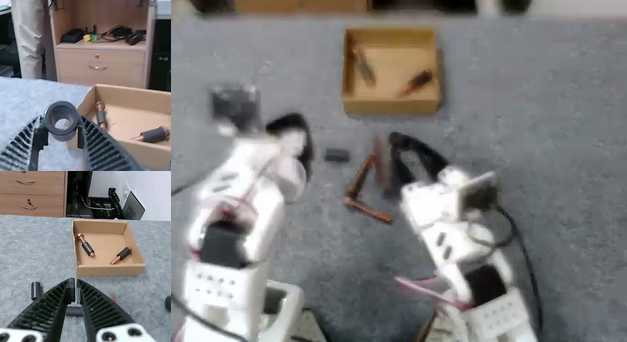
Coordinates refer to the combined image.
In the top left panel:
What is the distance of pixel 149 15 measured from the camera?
41.62 inches

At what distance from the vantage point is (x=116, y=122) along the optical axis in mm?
385

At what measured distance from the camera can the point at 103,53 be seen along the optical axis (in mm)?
1158

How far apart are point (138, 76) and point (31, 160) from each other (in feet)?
3.662

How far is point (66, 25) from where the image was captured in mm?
1299

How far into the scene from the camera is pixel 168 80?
1.437 m

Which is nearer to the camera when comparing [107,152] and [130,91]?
[107,152]

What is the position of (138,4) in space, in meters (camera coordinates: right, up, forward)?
(0.287, 0.445, 1.213)

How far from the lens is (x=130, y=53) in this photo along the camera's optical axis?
1.118 m

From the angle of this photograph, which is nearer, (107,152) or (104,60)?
(107,152)

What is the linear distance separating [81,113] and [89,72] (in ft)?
2.827

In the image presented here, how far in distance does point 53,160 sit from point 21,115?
0.453ft

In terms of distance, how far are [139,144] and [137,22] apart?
3.566 ft

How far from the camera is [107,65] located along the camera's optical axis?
1.180m

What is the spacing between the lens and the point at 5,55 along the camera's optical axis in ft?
5.592

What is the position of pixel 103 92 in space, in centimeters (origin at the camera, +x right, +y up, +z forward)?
(3.5, -1.4, 44.0)

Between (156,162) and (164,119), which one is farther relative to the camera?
(164,119)
